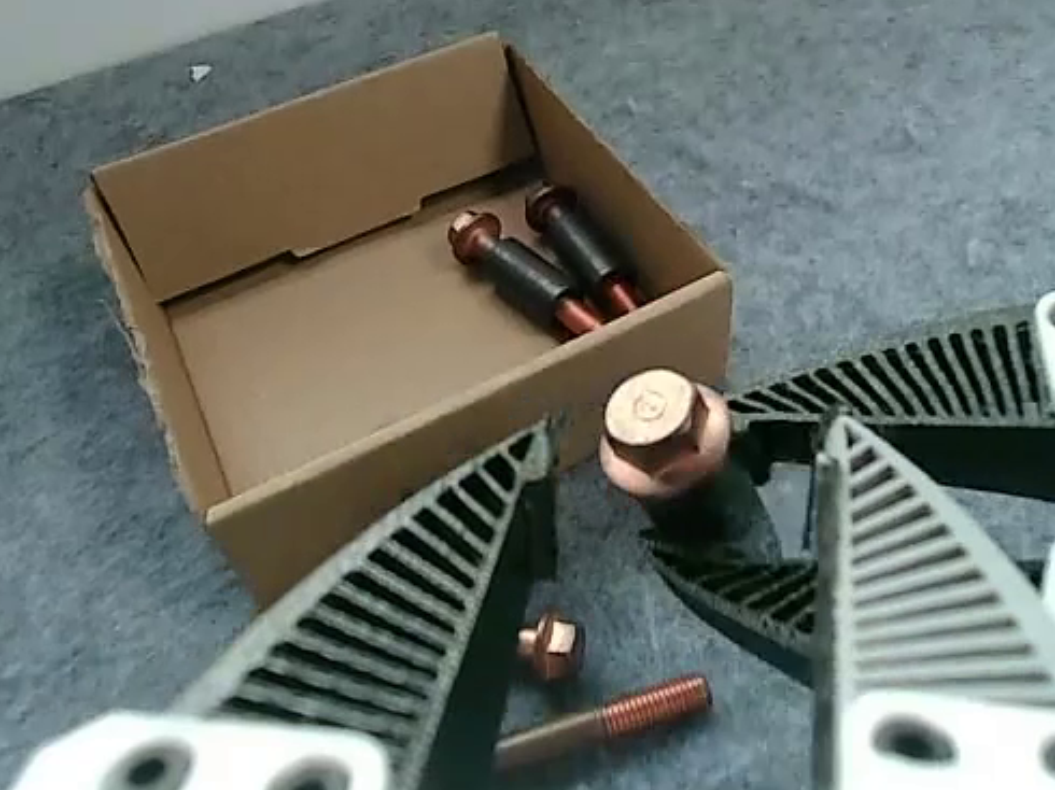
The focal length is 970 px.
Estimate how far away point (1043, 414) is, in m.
0.14
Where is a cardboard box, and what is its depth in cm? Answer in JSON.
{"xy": [326, 362], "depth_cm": 32.6}
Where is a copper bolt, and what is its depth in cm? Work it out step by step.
Pixel: (547, 644)
Opposite edges: (536, 623), (576, 674)
Span in the image = √((576 - 536)² + (674 - 623)²) = 65 px
Actual span ≈ 1.6 cm
Distance = focal length × actual span / span in the image = 970 × 1.6 / 65 = 23.9 cm
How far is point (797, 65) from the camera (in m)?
0.43
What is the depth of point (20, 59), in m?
0.44
